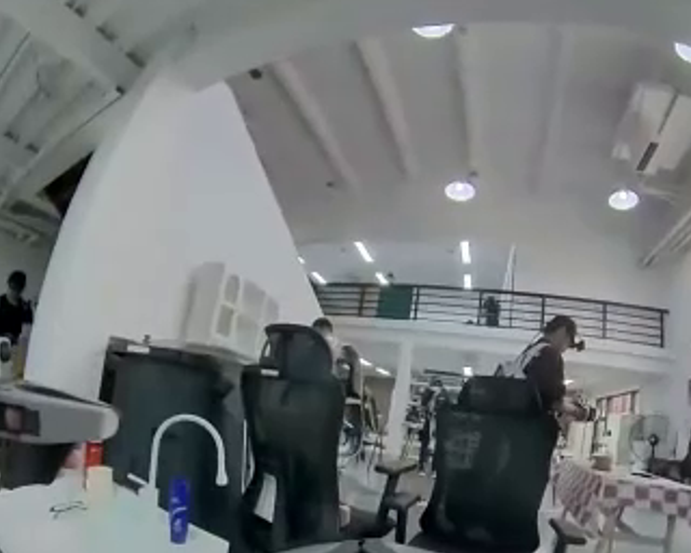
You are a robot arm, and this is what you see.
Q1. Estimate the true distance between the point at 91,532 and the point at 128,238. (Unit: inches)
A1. Around 47.5 inches

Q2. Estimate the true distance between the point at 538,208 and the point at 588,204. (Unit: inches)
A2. Around 43.5 inches

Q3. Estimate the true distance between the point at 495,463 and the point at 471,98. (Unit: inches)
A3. Around 224.8 inches

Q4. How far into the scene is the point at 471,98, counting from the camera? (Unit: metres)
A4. Around 5.180 metres

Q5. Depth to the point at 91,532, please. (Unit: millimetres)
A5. Around 600 millimetres

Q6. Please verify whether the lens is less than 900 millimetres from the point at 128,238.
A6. No

